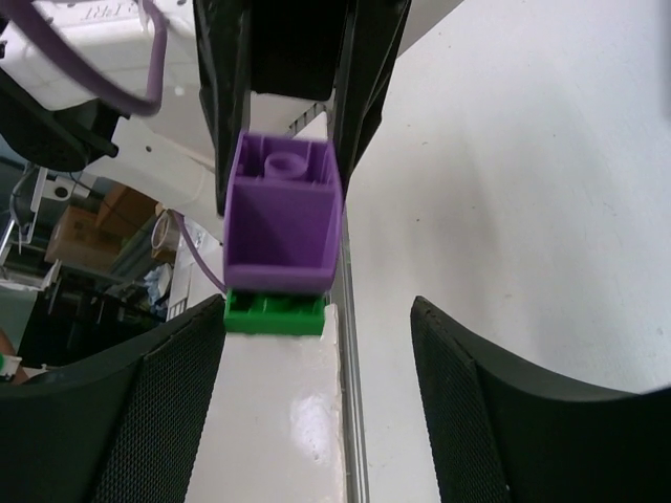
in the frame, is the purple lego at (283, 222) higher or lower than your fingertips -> higher
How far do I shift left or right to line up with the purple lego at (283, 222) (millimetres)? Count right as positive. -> -9
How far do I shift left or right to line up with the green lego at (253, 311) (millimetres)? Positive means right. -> -19
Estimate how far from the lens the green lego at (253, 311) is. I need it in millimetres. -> 127
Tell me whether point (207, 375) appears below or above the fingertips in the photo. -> below
